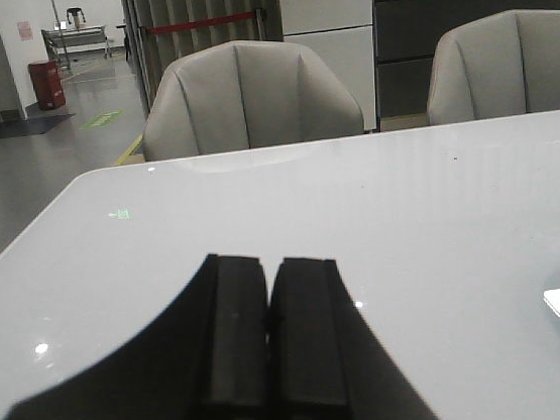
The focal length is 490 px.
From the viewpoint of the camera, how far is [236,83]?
45.29 inches

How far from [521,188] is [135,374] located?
2.131ft

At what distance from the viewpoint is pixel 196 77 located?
1112 millimetres

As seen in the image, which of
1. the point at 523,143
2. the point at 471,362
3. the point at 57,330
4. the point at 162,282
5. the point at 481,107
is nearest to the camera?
the point at 471,362

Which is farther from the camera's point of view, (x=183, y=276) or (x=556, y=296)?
(x=183, y=276)

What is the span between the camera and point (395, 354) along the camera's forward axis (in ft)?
1.25

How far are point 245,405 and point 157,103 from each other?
1082 millimetres

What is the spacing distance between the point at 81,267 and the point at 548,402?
475 mm

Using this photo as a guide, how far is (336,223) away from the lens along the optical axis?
0.60m

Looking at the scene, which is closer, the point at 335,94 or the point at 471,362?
the point at 471,362

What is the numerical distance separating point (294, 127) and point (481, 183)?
55.8cm

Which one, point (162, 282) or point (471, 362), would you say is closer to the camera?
point (471, 362)

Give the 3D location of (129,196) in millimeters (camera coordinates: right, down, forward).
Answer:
(-238, -22, 782)

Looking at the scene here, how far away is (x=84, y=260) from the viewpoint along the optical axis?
1.933 feet

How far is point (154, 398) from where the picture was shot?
0.07 metres

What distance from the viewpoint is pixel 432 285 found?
1.501ft

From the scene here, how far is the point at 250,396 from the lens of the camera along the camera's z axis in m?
0.07

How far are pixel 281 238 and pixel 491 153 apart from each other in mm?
386

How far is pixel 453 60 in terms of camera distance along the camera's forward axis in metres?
1.04

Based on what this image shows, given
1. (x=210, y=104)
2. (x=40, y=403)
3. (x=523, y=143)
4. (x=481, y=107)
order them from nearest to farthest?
(x=40, y=403), (x=523, y=143), (x=481, y=107), (x=210, y=104)

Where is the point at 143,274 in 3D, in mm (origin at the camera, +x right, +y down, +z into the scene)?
(-148, 69, 543)

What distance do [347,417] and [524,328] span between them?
371mm

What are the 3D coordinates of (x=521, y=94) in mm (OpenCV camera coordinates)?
(516, -248, 1064)
